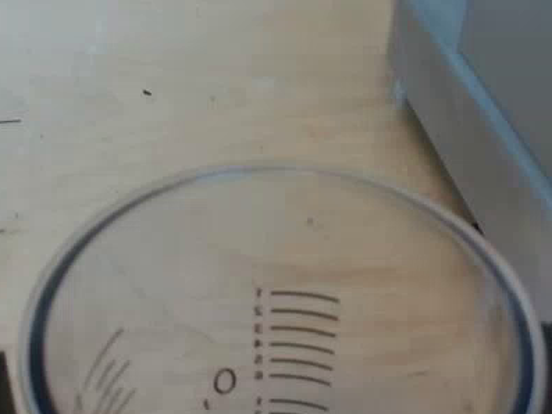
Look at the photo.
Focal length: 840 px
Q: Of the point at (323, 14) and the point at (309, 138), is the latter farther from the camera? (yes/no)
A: no
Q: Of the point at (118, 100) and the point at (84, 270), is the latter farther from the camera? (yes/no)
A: no
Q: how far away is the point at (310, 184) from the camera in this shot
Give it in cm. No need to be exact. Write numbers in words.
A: eleven centimetres
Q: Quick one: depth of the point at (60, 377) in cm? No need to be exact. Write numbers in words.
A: nine centimetres
